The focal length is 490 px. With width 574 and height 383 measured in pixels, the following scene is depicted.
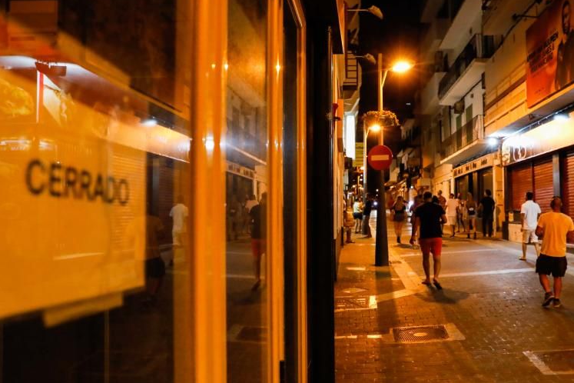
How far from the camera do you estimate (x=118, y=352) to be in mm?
2755

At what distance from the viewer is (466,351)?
5723mm

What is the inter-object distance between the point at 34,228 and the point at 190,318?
1.82ft

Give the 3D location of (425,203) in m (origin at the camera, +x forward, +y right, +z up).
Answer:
(9.65, 2.80, -0.24)

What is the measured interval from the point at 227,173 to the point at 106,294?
2.86 ft

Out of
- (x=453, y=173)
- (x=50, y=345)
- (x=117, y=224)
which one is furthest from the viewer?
(x=453, y=173)

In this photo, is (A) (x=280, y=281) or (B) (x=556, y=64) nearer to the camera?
(A) (x=280, y=281)

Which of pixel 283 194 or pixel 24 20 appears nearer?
pixel 24 20

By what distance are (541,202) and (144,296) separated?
707 inches

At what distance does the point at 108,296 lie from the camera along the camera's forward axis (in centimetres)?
195

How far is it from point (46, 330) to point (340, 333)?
4.99 meters

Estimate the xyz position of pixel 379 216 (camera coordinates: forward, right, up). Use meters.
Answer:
(12.45, 2.41, -0.65)

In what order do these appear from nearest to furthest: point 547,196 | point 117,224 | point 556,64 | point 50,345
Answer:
point 117,224 < point 50,345 < point 556,64 < point 547,196

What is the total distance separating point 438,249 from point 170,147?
29.1 ft

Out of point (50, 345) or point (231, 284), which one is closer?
point (231, 284)

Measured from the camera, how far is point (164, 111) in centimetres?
146

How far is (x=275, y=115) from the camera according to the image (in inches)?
82.7

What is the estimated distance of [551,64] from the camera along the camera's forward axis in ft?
45.0

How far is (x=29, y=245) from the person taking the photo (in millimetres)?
1408

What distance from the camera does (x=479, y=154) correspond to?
25.6 metres

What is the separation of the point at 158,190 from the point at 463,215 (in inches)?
899

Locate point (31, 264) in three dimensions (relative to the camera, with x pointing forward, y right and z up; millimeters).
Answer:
(1455, -729, -208)

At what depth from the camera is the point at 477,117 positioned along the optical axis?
2289 cm
